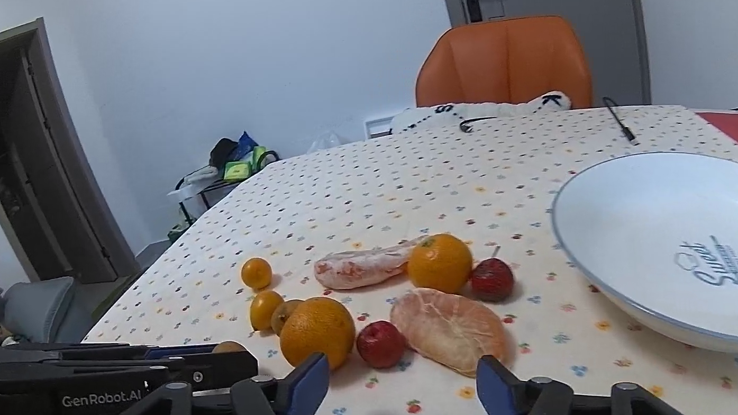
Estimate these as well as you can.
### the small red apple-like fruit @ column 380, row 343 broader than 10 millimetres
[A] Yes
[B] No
[A] Yes

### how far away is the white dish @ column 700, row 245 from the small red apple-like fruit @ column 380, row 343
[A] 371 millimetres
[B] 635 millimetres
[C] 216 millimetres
[C] 216 millimetres

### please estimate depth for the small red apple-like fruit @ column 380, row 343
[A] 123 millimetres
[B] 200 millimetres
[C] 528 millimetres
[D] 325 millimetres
[B] 200 millimetres

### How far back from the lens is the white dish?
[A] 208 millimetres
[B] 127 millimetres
[A] 208 millimetres

